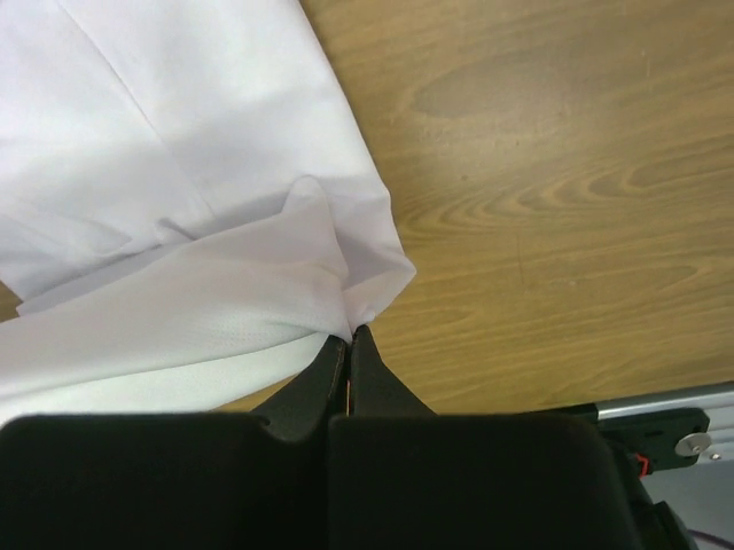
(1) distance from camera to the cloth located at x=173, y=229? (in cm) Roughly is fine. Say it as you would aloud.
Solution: twenty-six centimetres
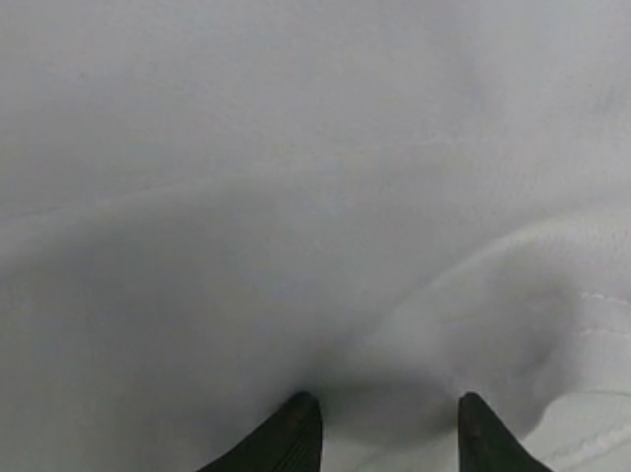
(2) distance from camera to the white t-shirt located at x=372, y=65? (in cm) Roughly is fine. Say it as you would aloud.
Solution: thirteen centimetres
